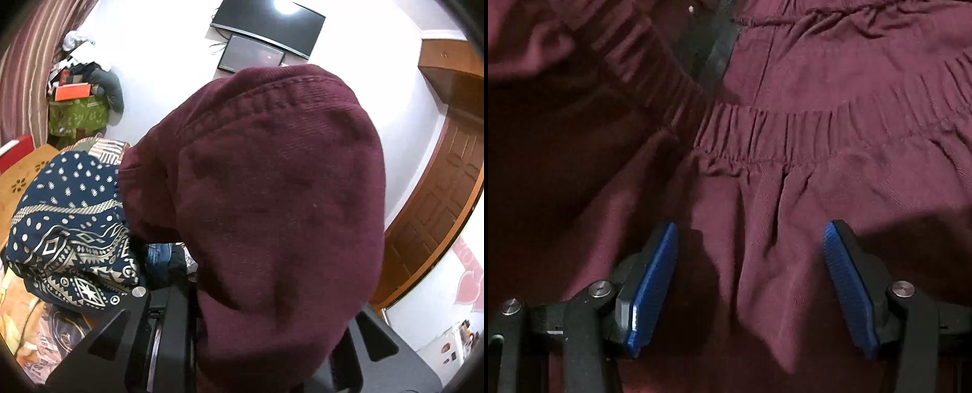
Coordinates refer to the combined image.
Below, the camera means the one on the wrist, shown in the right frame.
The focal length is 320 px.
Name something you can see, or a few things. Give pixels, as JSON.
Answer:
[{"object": "maroon garment", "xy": [886, 129]}]

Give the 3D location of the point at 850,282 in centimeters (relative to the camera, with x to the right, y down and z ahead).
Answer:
(3.3, 2.5, 8.3)

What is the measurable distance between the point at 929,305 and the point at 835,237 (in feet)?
0.138

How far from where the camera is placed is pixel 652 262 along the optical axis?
9.1cm

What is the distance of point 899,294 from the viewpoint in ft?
0.230

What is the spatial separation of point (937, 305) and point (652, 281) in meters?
0.078

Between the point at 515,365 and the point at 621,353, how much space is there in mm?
26

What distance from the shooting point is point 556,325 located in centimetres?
6.8

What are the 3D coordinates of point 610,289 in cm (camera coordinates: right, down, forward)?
(-3.2, 2.5, 7.8)

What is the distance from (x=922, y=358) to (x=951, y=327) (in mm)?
17

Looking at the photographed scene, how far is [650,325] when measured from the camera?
0.255ft

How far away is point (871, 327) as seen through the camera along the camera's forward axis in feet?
0.218

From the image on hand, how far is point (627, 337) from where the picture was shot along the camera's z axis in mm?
68

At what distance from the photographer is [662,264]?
0.095 meters

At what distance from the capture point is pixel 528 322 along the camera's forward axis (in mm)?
66
